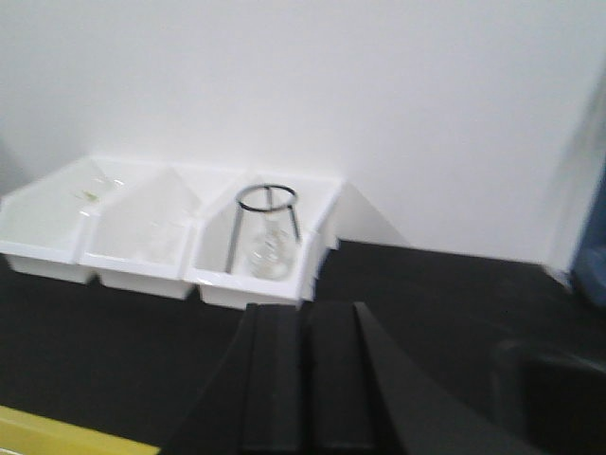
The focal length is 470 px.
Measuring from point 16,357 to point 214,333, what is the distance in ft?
0.748

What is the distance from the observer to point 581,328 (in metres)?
0.563

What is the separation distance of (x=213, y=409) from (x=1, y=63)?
3.030ft

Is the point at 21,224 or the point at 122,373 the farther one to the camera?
the point at 21,224

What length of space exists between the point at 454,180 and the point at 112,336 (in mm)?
495

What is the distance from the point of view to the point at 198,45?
0.683 metres

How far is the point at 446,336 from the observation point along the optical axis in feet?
1.831

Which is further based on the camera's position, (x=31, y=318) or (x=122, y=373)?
(x=31, y=318)

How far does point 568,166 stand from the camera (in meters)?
0.610

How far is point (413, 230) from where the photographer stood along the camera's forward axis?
2.353ft

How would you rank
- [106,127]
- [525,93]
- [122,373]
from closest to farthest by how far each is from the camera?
[122,373] < [525,93] < [106,127]

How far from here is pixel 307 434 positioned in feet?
0.239

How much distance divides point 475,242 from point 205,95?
1.514ft

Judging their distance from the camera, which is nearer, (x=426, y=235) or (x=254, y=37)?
(x=254, y=37)

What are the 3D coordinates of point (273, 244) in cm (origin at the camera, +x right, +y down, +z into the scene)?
(-4.1, 4.3, 64.3)

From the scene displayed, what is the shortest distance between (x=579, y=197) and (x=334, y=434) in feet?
2.136

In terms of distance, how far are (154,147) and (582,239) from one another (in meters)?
0.657

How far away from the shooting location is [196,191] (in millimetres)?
787

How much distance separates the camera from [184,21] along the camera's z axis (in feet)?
2.209

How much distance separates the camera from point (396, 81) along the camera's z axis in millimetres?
626

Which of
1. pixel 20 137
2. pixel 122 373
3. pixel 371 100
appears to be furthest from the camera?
pixel 20 137

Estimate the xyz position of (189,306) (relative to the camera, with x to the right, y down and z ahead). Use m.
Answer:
(-0.150, 0.124, 0.620)

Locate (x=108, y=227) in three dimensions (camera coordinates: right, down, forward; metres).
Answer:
(-0.271, 0.021, 0.655)
